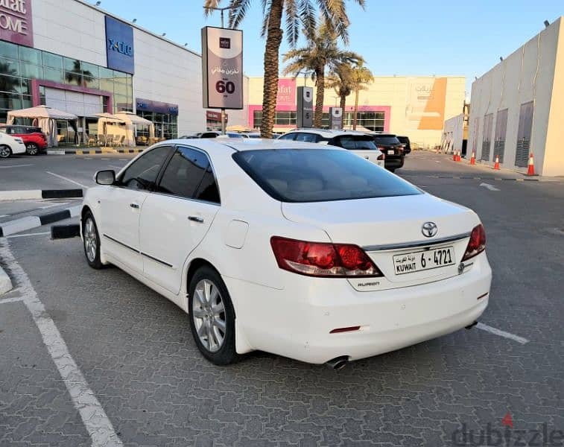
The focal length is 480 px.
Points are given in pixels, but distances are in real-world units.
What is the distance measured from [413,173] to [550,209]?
1083 centimetres

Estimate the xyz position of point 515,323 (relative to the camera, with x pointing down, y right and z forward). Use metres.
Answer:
(0.85, 1.98, 4.08)

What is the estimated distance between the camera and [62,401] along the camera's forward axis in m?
2.83

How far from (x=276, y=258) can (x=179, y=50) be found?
54854 millimetres

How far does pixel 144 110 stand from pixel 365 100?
135 ft

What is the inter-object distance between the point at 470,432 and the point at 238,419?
1.26 meters

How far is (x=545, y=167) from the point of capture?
20.7 meters

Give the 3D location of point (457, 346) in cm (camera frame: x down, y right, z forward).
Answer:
(93, 133, 365)

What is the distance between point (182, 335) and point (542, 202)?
37.0 ft

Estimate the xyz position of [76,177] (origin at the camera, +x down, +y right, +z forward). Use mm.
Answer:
(-1504, -6750, 15758)

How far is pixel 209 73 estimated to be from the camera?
1524 centimetres

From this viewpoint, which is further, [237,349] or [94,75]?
[94,75]

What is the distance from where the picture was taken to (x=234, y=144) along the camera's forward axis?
12.6 ft

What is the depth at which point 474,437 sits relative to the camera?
2.54 metres

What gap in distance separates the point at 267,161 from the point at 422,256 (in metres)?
1.36

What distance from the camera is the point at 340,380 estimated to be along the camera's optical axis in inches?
123

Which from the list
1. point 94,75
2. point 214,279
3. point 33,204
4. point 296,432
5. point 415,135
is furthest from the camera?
point 415,135

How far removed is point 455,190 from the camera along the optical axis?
47.6ft

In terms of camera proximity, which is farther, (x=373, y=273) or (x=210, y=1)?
(x=210, y=1)

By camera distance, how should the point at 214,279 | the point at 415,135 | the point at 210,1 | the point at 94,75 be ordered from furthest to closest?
the point at 415,135
the point at 94,75
the point at 210,1
the point at 214,279

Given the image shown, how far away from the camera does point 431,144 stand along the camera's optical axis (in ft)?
245

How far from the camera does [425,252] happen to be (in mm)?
2842

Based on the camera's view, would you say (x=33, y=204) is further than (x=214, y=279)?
Yes
